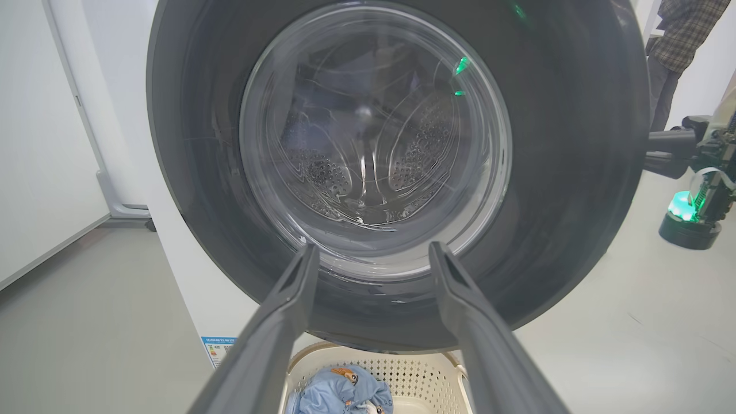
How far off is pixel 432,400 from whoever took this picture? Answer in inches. 20.3 in
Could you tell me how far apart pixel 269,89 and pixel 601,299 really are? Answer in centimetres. 98.2 cm
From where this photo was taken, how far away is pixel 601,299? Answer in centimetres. 78.6 cm
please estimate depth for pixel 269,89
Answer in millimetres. 331 mm
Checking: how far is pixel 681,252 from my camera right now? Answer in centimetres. 98.6 cm
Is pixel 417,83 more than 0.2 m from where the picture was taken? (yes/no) yes
